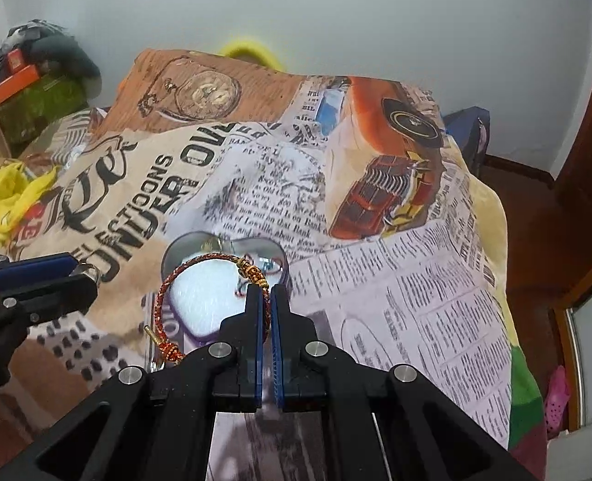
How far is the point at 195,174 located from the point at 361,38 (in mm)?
1179

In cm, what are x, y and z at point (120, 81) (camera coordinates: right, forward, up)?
(-96.8, 119.3, 90.1)

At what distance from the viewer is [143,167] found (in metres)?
0.301

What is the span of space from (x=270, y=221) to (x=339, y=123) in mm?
318

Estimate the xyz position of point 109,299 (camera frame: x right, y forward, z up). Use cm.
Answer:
(-15.5, 19.9, -5.2)

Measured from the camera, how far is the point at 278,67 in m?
1.169

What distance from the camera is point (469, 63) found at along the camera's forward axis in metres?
1.009

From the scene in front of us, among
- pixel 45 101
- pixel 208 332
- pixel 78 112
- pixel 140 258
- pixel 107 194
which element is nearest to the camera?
pixel 208 332

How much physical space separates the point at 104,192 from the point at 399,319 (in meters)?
0.337

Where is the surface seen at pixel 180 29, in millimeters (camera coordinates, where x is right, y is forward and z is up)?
(-525, 1003, 1017)

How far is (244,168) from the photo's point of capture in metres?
0.290

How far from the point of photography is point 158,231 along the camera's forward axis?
25.5cm

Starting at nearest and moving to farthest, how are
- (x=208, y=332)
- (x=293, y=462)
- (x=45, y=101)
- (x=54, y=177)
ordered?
(x=293, y=462) < (x=208, y=332) < (x=54, y=177) < (x=45, y=101)

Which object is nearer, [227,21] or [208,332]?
[208,332]

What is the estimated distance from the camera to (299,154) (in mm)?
317

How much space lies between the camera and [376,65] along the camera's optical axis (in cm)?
111.6

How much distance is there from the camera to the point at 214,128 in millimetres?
327

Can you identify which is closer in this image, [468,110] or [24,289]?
[24,289]

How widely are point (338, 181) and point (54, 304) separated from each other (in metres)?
0.279

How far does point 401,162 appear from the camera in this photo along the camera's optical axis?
413mm

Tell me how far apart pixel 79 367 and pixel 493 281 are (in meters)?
0.390

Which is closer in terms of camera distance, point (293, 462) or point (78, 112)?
point (293, 462)

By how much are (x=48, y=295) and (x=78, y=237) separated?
18.0cm
